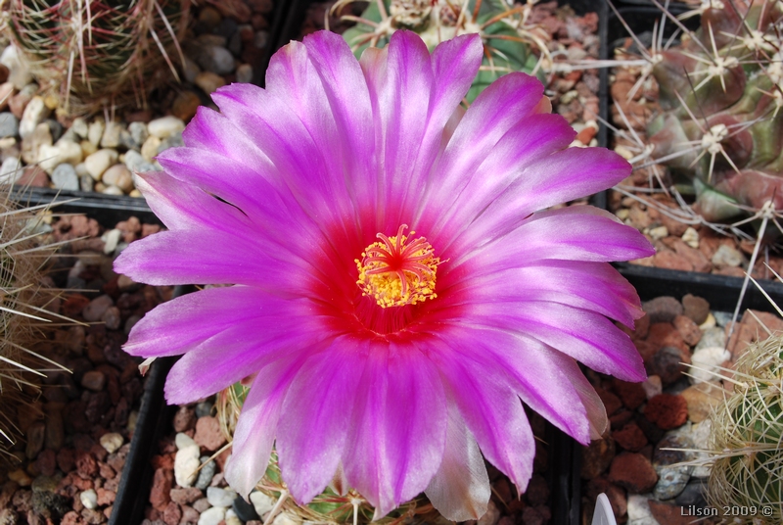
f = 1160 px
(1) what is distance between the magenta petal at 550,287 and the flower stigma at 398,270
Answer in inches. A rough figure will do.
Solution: Around 1 inch.
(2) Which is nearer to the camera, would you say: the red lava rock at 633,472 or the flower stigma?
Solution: the flower stigma
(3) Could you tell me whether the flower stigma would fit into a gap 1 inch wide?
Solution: yes
